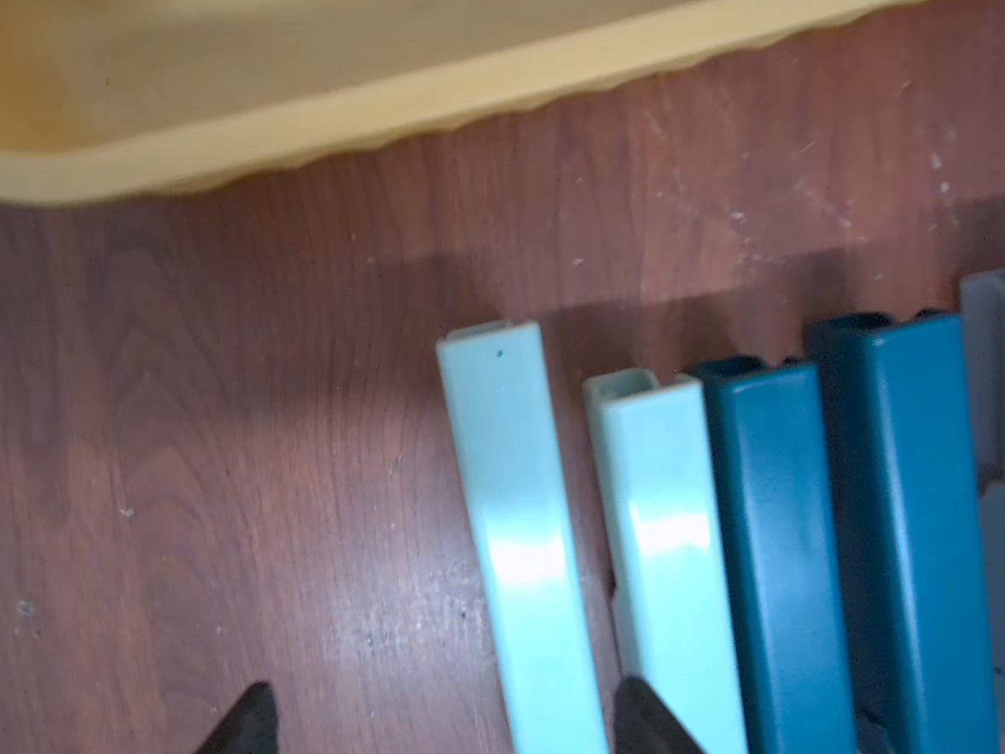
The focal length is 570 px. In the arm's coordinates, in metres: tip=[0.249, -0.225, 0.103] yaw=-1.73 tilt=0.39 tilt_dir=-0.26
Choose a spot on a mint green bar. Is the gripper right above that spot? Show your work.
Mint green bar: at (495, 381)
Going straight down, the gripper lands at: (444, 502)
Offset right in the image: about 0.013 m
Offset up in the image: about 0.041 m
Image right, in the arm's axes = (cos(yaw), sin(yaw)) = (cos(-1.73), sin(-1.73)) = (-0.159, -0.987)
Image up, in the arm's axes = (-sin(yaw), cos(yaw)) = (0.987, -0.159)
Move = offset right * image right + offset up * image up = 0.013 * (-0.159, -0.987) + 0.041 * (0.987, -0.159) = (0.038, -0.019) m
Target = tip + move = (0.249, -0.225) + (0.038, -0.019) = (0.287, -0.244) m
Distance to move = sqrt(0.038^2 + (-0.019)^2) = 0.042 m
Lined up (within 0.02 m)? 0.042 >= 0.02, so no
